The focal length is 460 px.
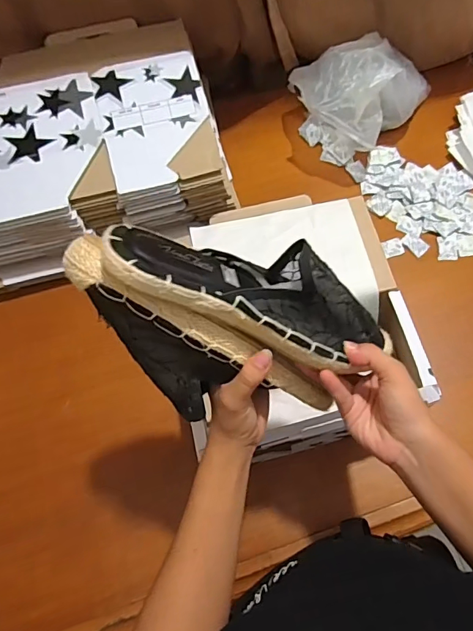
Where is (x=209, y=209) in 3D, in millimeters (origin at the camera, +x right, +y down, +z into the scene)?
(-34, -151, 676)

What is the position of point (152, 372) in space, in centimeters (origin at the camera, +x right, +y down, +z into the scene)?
(-6.4, 4.6, 37.4)

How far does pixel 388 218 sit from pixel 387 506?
1.436 feet

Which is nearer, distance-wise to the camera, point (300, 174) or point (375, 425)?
point (375, 425)

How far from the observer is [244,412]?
372mm

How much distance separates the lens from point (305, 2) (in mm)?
740

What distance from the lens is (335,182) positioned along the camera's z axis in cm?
76.5

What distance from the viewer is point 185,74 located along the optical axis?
0.67 meters

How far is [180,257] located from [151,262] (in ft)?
0.10

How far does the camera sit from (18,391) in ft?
2.26

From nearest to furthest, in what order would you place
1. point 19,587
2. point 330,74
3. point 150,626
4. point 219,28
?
point 150,626
point 19,587
point 330,74
point 219,28

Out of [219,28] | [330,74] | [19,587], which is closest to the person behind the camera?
[19,587]

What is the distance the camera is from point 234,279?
35.2 centimetres

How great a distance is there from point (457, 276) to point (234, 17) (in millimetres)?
544

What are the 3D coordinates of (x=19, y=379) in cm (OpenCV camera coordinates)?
(-30.4, 9.3, 69.8)

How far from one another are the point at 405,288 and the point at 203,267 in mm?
446

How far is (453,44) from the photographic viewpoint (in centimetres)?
80.2

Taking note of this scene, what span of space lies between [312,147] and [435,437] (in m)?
0.61

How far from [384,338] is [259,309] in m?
0.13

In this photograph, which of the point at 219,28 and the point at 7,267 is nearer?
the point at 7,267

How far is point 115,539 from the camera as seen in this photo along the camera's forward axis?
569 mm

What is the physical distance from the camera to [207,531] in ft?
1.20

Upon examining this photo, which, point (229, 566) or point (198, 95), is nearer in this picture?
point (229, 566)
